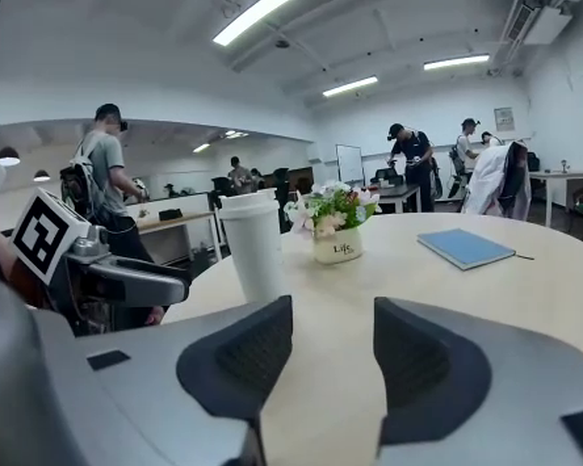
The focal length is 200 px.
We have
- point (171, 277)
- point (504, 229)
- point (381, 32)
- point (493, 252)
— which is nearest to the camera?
point (171, 277)

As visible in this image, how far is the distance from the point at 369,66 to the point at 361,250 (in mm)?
4766

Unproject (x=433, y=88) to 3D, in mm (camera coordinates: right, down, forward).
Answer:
(3382, -3485, 3227)

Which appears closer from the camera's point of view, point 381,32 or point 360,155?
point 381,32

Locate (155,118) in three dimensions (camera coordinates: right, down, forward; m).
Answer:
(-2.164, -1.626, 2.532)

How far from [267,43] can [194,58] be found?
52.85 inches

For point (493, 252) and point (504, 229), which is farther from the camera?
point (504, 229)

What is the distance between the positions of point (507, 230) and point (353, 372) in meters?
0.618

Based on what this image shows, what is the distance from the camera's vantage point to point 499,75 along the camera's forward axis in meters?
2.069

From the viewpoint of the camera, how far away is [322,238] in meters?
0.466

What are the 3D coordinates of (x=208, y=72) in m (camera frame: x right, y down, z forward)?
(-1.698, -2.857, 2.934)

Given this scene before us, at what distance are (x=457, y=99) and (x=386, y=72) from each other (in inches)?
74.25

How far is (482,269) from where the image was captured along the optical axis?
281 mm

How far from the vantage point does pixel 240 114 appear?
11.892 ft

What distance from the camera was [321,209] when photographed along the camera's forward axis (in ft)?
1.446

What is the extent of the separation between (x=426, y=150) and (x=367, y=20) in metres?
2.513

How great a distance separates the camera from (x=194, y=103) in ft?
9.599

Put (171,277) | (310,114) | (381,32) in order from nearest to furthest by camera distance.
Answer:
(171,277)
(381,32)
(310,114)

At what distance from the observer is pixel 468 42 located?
174.7 centimetres

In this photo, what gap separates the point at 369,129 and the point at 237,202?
5570 mm

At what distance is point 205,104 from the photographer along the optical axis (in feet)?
10.054

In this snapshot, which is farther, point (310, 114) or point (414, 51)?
point (310, 114)

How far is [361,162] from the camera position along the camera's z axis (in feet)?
16.526
